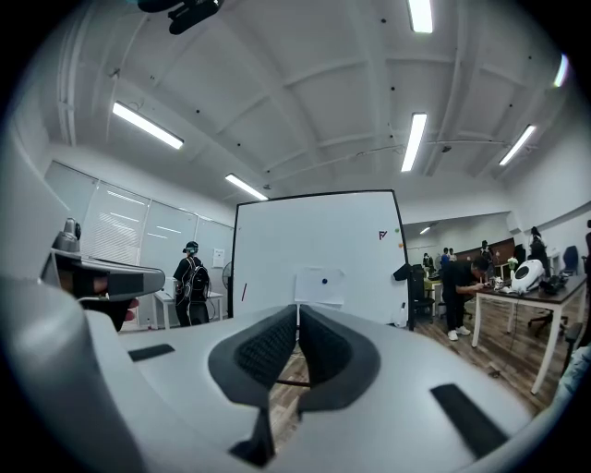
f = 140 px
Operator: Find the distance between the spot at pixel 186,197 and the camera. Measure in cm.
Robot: about 282.9 centimetres
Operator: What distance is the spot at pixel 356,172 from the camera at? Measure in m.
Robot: about 3.812 metres
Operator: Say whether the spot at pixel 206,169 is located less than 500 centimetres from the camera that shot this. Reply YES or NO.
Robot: YES
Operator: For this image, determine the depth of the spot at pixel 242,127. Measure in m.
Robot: about 2.357 metres
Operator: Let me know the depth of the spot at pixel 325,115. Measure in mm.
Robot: about 2223 millimetres
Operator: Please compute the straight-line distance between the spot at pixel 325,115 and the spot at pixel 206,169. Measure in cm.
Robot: about 328.2 centimetres
